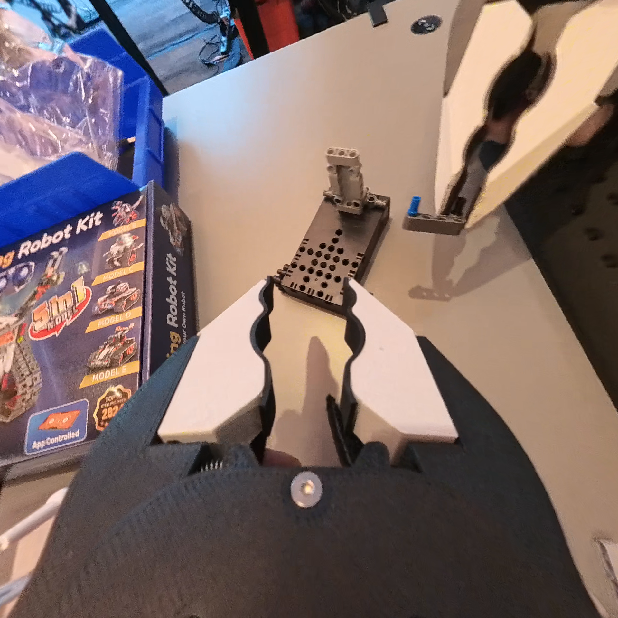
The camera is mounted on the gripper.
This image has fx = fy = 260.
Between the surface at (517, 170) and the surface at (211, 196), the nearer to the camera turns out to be the surface at (517, 170).
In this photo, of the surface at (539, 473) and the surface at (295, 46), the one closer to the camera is the surface at (539, 473).
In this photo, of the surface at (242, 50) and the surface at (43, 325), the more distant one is the surface at (242, 50).
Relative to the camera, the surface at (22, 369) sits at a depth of 20.6 centimeters.
